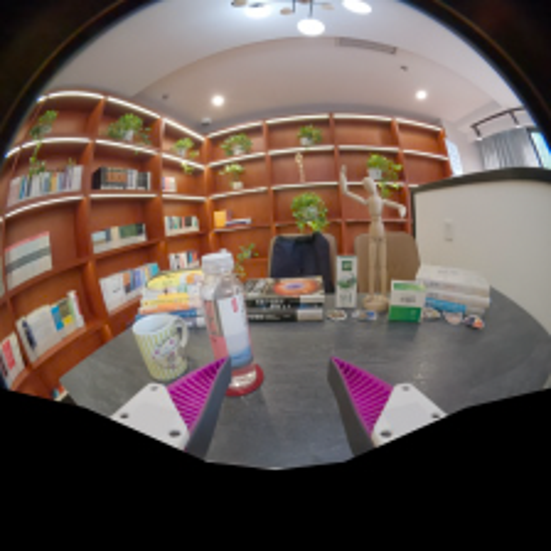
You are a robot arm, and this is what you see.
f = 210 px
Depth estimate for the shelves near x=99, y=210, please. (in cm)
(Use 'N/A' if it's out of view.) Approximately 118.6 centimetres
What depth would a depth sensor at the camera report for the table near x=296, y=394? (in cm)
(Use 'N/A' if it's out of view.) Approximately 26.7 centimetres
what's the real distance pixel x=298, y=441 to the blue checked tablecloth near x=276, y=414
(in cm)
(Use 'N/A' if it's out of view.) N/A
